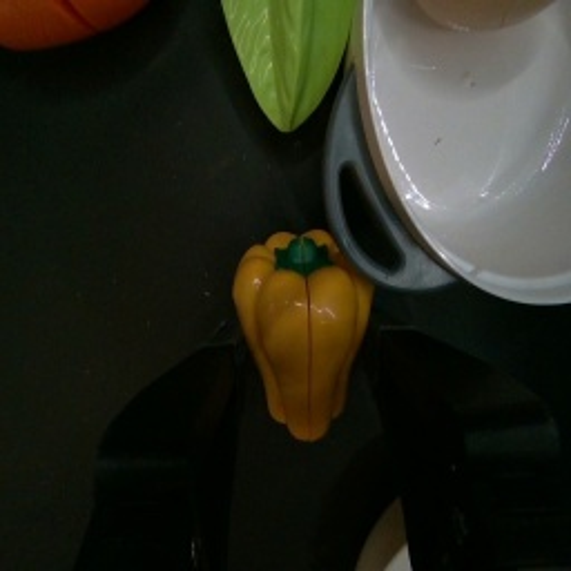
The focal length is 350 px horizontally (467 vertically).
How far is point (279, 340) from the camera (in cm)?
11.1
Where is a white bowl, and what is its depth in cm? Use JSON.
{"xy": [500, 146], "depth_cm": 14.4}
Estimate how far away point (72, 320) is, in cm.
15.3
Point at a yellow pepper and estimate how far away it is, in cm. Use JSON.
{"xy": [302, 308], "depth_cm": 10.9}
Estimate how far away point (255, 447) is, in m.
0.16
